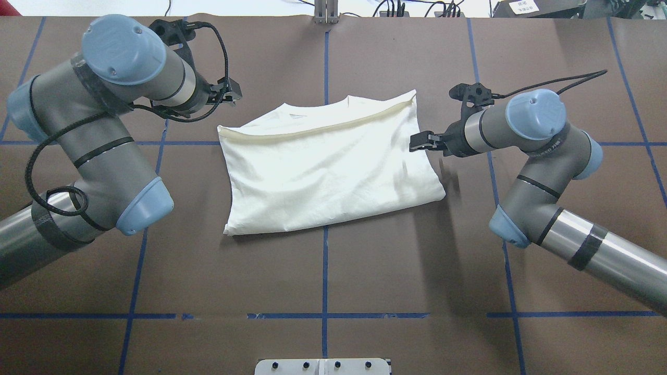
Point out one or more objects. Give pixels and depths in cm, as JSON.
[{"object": "black cables on back desk", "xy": [392, 6], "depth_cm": 113.8}]
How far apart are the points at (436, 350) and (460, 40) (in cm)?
80.6
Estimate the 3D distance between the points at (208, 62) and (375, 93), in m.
0.46
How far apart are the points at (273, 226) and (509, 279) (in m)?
0.52
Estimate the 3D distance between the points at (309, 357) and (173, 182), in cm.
49.7
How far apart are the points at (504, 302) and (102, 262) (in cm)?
86.5
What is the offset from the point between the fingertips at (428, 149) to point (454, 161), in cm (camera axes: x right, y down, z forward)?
7.4, 2.4, 4.0
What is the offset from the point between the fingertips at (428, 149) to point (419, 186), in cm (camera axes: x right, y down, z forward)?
-2.5, 8.6, -1.8
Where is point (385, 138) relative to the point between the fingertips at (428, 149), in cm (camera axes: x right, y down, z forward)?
-9.4, -3.1, 3.0
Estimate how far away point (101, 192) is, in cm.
44.2
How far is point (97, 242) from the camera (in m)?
0.80
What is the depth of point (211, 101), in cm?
64.3
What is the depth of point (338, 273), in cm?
78.7
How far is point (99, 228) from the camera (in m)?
0.46
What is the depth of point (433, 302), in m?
0.77
